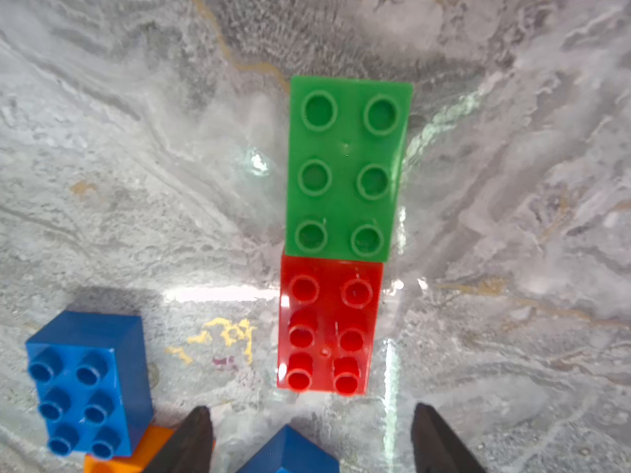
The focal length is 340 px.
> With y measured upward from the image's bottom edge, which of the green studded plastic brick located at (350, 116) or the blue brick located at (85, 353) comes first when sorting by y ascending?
The blue brick.
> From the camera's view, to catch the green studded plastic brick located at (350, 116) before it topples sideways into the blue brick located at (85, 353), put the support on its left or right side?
Left.
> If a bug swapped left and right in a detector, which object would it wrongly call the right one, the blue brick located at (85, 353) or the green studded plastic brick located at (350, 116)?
The blue brick.
